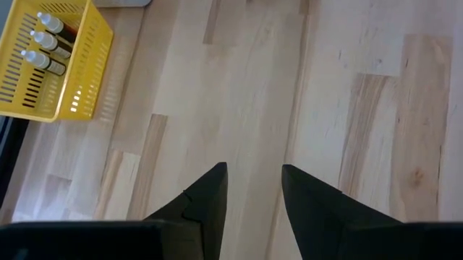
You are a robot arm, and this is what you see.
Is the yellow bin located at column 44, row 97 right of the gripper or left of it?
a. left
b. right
a
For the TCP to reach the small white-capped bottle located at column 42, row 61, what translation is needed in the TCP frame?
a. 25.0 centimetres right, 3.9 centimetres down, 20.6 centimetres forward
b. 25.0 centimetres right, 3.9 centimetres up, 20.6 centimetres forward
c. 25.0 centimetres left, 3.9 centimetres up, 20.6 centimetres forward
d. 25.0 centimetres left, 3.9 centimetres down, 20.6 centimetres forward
c
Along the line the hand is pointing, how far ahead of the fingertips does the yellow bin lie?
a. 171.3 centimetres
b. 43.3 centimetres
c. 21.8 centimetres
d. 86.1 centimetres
c
